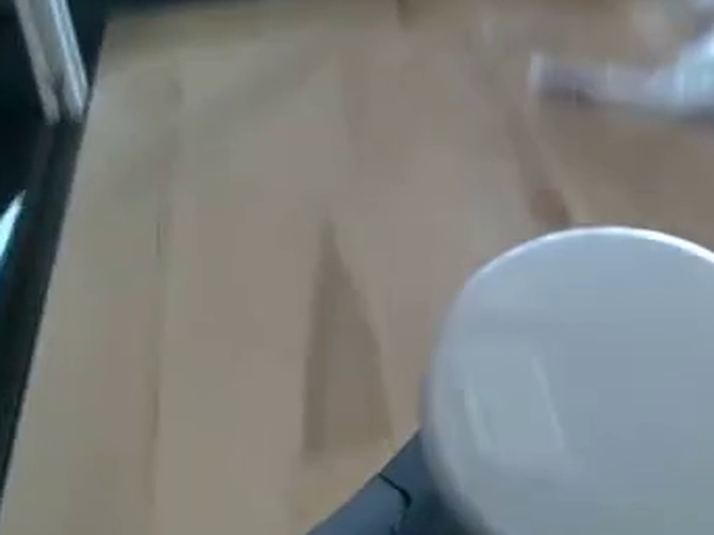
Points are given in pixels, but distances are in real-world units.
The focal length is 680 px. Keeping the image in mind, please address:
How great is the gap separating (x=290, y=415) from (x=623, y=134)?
20.6cm

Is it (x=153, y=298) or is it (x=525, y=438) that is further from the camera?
(x=153, y=298)

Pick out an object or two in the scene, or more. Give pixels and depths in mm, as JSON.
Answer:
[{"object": "white round cap", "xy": [629, 419], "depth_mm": 50}]

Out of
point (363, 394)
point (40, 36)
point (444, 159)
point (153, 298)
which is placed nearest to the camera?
point (363, 394)

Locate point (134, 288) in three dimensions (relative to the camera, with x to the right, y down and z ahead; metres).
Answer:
(-0.090, 0.009, 0.301)

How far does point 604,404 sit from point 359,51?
1.229 feet

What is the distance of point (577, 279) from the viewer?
6.0cm

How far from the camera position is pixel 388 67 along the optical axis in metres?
0.384

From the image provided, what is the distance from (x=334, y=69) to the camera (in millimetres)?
390

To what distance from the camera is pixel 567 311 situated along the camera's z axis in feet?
0.190

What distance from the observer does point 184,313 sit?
0.286m

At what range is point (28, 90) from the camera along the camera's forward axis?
0.412m

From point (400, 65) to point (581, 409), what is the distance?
0.355 m

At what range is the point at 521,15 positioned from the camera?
1.317 ft

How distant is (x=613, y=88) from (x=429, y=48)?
0.110 meters

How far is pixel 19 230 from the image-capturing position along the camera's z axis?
0.338 metres

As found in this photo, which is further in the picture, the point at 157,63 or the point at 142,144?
the point at 157,63

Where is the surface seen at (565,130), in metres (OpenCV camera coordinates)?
(0.104, -0.068, 0.324)
